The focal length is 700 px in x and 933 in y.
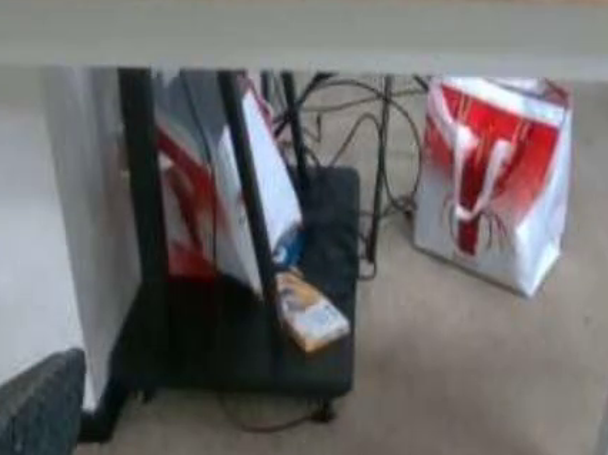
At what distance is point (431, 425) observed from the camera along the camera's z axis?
1183 millimetres

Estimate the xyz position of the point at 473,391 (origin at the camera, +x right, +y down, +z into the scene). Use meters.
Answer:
(0.314, 0.229, 1.254)

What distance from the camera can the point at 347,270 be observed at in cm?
137.9

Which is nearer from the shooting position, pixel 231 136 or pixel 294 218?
pixel 231 136

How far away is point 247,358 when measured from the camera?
1.190 meters

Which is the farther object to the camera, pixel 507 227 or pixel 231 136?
pixel 507 227

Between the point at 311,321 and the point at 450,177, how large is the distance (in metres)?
0.447

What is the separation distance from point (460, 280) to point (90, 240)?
80.0 centimetres

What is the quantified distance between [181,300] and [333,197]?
0.437 m

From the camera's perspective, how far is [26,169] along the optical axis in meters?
0.992

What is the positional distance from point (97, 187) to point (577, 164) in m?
1.386

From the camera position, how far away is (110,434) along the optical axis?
1162 millimetres

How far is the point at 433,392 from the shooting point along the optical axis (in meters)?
1.248

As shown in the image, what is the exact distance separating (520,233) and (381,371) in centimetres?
37.7

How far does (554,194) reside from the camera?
4.849 feet

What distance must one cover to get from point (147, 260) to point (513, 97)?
0.759m

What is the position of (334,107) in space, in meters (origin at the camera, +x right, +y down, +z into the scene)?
(0.101, -0.273, 2.219)

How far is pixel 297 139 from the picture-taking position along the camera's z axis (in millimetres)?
1617

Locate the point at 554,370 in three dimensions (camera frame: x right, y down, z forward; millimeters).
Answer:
(479, 206, 1297)

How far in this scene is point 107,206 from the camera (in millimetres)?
1186
